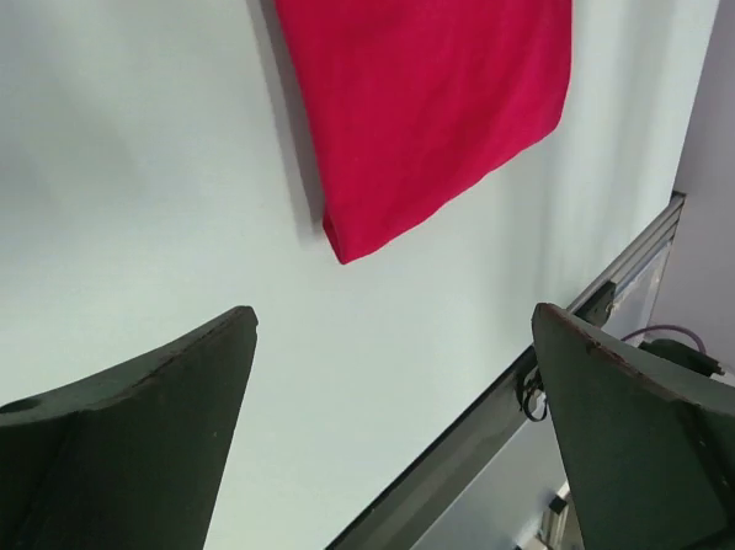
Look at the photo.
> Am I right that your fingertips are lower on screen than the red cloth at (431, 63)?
yes
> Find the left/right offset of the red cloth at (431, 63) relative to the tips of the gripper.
right: 18 mm
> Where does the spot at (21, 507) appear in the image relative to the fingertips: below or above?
below
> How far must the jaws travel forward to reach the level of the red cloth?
approximately 137 mm
